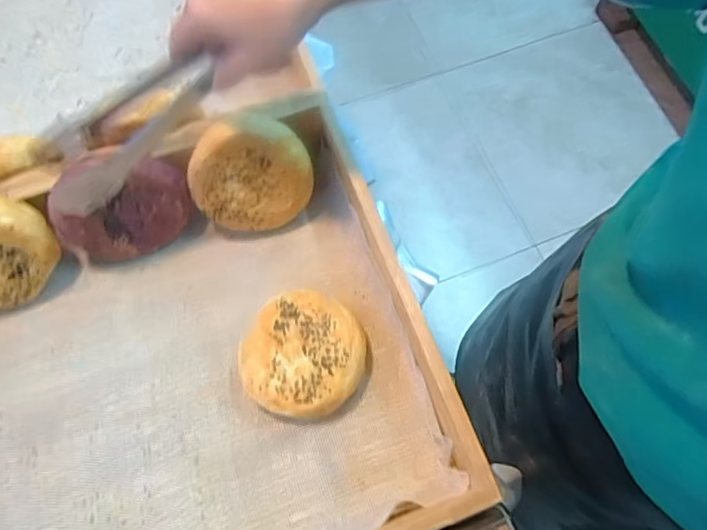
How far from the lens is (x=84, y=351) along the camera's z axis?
21.39 inches

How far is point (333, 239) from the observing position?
574mm

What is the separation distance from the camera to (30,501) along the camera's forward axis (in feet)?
1.636

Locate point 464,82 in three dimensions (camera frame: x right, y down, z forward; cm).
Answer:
(32.8, -53.7, 163.9)

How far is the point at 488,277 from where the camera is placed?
1406mm

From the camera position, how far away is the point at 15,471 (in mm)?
507

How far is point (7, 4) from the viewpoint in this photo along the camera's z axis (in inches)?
27.65

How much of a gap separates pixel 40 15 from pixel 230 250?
40.3cm

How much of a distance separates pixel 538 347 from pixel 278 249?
0.946 ft

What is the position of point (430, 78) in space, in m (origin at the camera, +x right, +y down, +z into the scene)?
(0.228, -0.549, 1.640)

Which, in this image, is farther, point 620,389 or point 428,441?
point 428,441

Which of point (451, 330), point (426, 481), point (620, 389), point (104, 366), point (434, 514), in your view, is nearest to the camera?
point (620, 389)

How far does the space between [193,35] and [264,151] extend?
0.127 m

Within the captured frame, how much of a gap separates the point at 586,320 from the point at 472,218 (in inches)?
43.92

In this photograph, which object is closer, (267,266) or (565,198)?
(267,266)

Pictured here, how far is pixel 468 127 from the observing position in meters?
1.519

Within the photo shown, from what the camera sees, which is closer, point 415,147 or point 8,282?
point 8,282

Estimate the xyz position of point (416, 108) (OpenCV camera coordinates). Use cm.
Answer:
(18.3, -44.9, 160.3)

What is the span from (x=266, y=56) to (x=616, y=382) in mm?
322

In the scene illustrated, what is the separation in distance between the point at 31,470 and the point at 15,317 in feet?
0.476

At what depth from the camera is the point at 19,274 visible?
0.527 m

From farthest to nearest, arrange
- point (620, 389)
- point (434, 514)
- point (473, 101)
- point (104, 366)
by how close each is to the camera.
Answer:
point (473, 101) → point (104, 366) → point (434, 514) → point (620, 389)

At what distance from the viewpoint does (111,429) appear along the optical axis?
0.517 metres
